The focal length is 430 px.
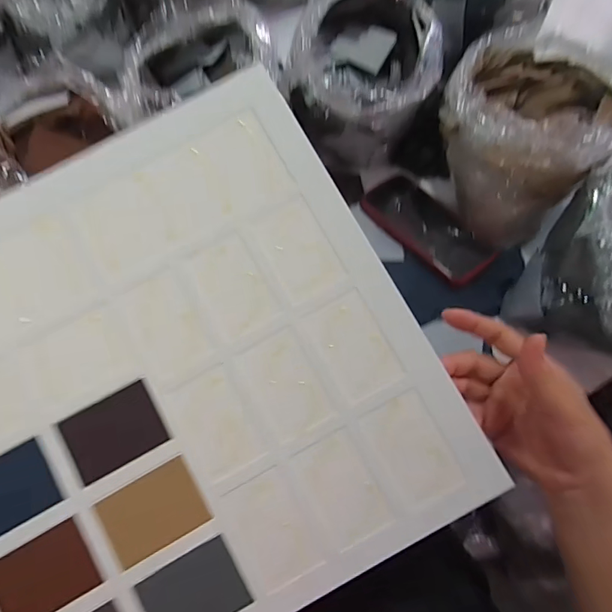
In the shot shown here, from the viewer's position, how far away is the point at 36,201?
304 millimetres

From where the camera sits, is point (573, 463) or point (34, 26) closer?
point (573, 463)

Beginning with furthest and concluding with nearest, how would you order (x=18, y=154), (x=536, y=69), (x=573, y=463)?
(x=536, y=69) > (x=18, y=154) > (x=573, y=463)

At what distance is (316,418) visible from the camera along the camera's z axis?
307 mm

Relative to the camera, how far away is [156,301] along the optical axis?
1.038 ft

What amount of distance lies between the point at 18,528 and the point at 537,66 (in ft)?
2.201

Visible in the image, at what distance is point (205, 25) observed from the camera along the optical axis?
50.5 centimetres

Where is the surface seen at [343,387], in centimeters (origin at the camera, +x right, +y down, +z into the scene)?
(2.6, 5.7, 30.7)

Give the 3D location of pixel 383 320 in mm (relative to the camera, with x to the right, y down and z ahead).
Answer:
(55, 10, 311)

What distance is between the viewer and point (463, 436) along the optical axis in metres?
0.302

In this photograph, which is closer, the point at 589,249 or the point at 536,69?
the point at 589,249

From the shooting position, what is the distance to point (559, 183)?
48.4cm

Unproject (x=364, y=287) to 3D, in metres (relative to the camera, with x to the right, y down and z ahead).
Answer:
(0.042, -0.014, 0.313)

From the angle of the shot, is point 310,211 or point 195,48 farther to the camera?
point 195,48

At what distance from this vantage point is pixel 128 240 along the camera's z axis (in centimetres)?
31.5

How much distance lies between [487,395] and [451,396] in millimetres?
51

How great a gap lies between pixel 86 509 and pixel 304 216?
0.838ft

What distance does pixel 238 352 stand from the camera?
0.314 meters

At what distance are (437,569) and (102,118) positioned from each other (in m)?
0.593

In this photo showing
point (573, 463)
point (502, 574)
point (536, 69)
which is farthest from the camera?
point (502, 574)

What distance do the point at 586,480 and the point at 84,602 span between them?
344 millimetres

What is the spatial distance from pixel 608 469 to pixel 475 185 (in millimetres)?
341

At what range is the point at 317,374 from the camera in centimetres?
30.9
